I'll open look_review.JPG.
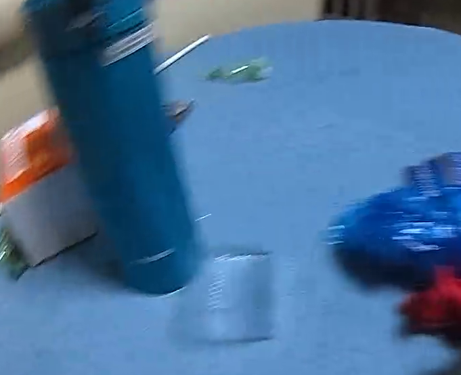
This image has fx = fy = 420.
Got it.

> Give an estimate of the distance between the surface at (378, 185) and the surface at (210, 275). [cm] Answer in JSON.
{"result_cm": 16}
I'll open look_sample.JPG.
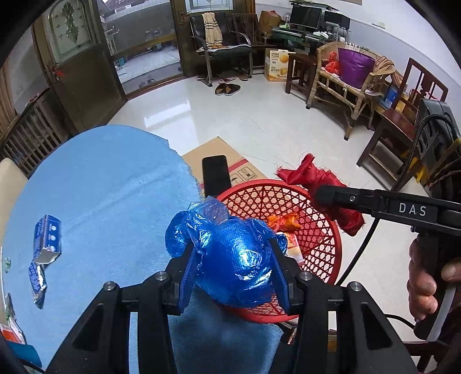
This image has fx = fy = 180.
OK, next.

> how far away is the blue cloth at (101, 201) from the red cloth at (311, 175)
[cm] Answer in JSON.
{"result_cm": 33}
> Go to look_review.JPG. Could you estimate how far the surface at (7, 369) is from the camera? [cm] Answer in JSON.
{"result_cm": 24}
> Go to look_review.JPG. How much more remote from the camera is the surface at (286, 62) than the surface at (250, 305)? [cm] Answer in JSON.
{"result_cm": 30}
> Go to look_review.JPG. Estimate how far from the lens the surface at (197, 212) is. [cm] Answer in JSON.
{"result_cm": 33}
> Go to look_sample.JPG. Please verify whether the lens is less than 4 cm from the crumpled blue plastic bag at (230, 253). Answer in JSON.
{"result": false}
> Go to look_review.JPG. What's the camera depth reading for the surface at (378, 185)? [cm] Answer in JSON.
{"result_cm": 33}
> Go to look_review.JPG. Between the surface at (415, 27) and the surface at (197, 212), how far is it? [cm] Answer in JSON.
{"result_cm": 58}
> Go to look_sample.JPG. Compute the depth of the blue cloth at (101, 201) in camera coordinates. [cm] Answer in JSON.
{"result_cm": 26}
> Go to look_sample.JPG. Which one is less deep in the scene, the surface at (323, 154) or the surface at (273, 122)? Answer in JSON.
{"result": "surface at (323, 154)"}
